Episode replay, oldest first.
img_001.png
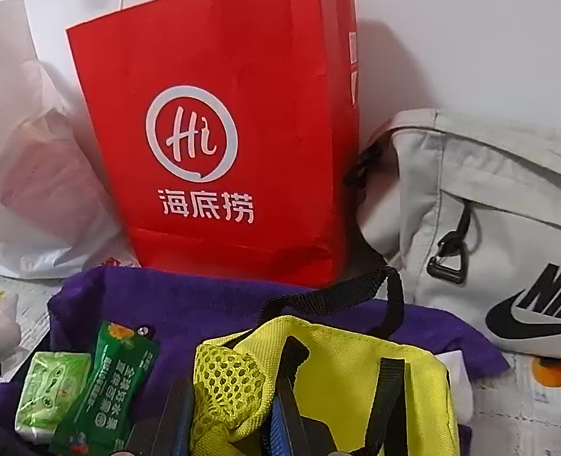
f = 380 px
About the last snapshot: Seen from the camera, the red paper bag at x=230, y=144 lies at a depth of 291 millimeters.
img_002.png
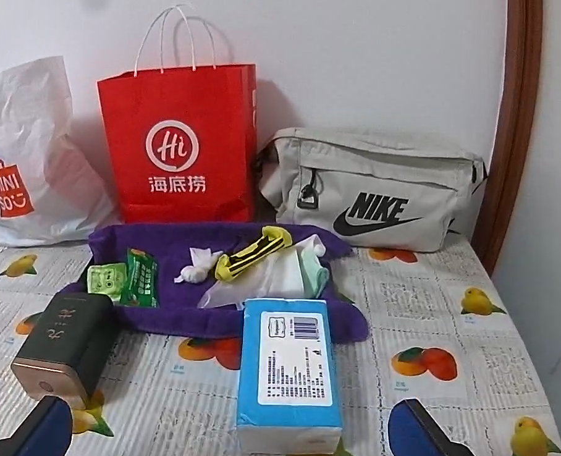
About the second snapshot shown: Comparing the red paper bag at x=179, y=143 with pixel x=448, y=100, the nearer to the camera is the red paper bag at x=179, y=143.
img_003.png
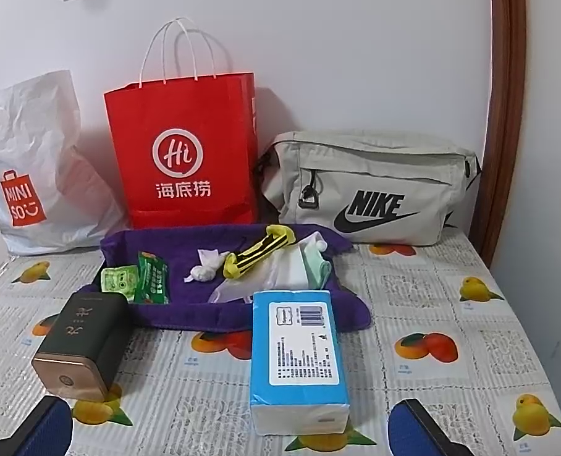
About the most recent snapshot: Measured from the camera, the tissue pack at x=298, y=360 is 340 millimeters away.
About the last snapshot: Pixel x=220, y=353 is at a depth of 422 millimeters.
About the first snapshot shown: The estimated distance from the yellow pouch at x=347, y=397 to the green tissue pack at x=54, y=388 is 221 millimeters.
